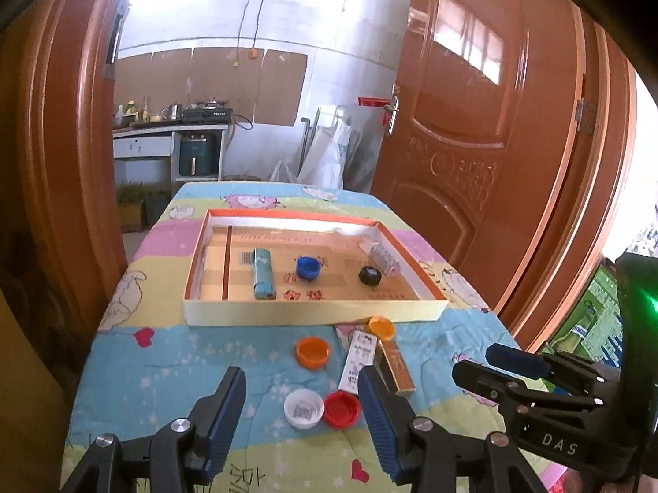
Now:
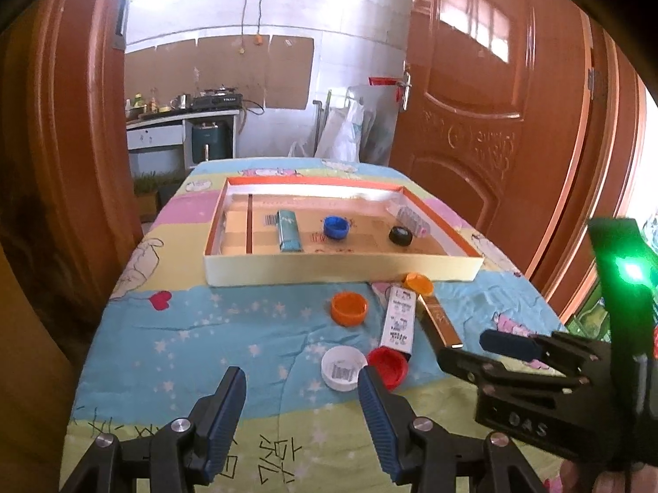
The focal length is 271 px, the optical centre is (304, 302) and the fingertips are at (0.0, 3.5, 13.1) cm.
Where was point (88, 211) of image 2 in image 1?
[77, 248]
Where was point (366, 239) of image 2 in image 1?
[336, 279]
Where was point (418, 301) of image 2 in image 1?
[378, 345]
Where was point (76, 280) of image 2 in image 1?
[67, 315]
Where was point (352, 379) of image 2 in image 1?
[311, 417]
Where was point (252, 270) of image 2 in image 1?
[227, 311]
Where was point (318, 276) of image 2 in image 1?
[287, 319]
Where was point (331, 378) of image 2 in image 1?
[292, 417]
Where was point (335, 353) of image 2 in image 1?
[297, 395]
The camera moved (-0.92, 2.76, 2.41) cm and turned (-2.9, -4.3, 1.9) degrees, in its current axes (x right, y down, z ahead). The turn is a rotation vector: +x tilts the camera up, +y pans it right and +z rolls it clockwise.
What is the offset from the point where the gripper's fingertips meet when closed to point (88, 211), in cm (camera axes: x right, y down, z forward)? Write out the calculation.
In image 1: (77, 248)
Lens distortion: too large to triangulate
Depth ≈ 17.9 cm
Right of the camera ≈ -19.7 cm
Down from the camera ≈ -8.3 cm
From the fingertips = (right, down, depth) - fingertips = (-19.7, -8.3, 17.9) - (0.0, 3.5, 13.1) = (-19.7, -11.8, 4.8) cm
Would closing now pinch that exact spot? no
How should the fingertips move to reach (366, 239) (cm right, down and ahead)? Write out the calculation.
In image 1: (336, 279)
Lens distortion: too large to triangulate
Depth ≈ 31.4 cm
Right of the camera ≈ 7.4 cm
Down from the camera ≈ -7.6 cm
From the fingertips = (right, down, depth) - fingertips = (7.4, -7.6, 31.4) - (0.0, 3.5, 13.1) = (7.4, -11.1, 18.3) cm
Would closing now pinch that exact spot? no
